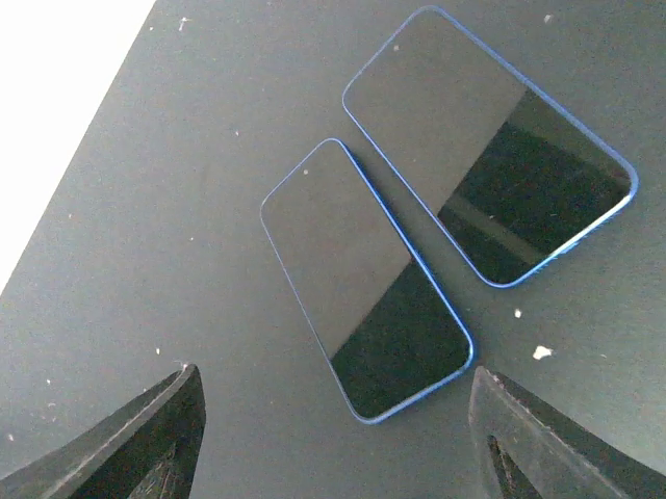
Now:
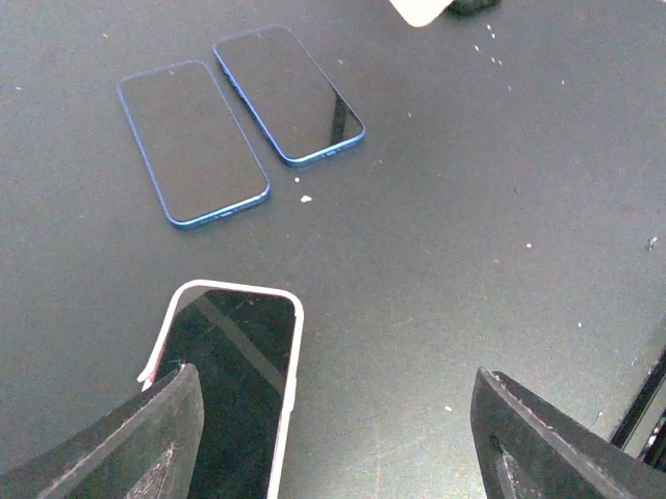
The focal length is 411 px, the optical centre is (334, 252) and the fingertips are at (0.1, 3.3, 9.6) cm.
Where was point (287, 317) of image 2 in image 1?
out of view
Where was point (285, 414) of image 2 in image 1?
out of view
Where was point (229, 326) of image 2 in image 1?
out of view
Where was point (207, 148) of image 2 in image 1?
[376, 290]
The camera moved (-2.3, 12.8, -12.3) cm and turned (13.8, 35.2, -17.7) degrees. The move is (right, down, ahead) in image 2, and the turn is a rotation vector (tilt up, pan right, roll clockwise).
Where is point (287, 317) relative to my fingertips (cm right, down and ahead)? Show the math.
In image 1: out of view, so can't triangulate
Estimated depth ≈ 23.5 cm
Right of the camera = (x − centre x) × depth / focal length = (287 − 334) × 23.5 / 411 = -2.7 cm
Down from the camera = (y − centre y) × depth / focal length = (317 − 252) × 23.5 / 411 = 3.7 cm
From the fingertips = (right, down, depth) − fingertips = (-2.7, 3.7, 23.5) − (0.1, 3.3, 9.6) = (-2.8, 0.4, 13.9) cm
Is that point where the fingertips would close? no
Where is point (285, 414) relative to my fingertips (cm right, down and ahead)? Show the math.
In image 1: out of view, so can't triangulate
Estimated depth ≈ 21.1 cm
Right of the camera = (x − centre x) × depth / focal length = (285 − 334) × 21.1 / 411 = -2.5 cm
Down from the camera = (y − centre y) × depth / focal length = (414 − 252) × 21.1 / 411 = 8.3 cm
From the fingertips = (right, down, depth) − fingertips = (-2.5, 8.3, 21.1) − (0.1, 3.3, 9.6) = (-2.6, 5.0, 11.5) cm
Is that point where the fingertips would close? no
